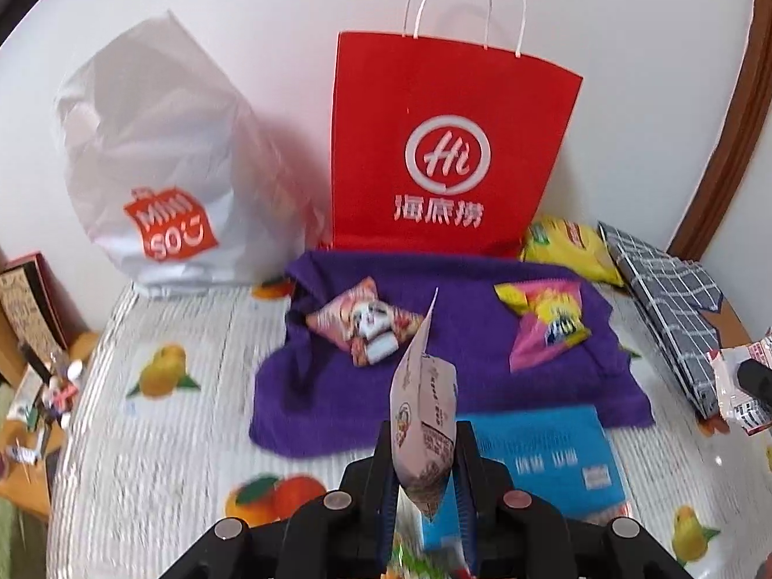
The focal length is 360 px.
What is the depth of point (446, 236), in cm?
39.1
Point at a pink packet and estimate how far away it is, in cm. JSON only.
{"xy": [367, 327], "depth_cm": 29.6}
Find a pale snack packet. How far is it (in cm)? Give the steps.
Position in the image: (425, 402)
Opposite edges: (389, 402), (456, 404)
Apparent size = sqrt((456 - 389)^2 + (404 - 402)^2) = 67 px
Actual size: about 2.1 cm
Distance = focal length * actual size / apparent size = 360 * 2.1 / 67 = 11.3 cm
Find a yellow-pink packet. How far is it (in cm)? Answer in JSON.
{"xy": [546, 315], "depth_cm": 33.0}
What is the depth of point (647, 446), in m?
0.312
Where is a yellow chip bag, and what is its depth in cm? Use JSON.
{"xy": [569, 246], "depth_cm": 46.1}
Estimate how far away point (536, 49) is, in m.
0.330
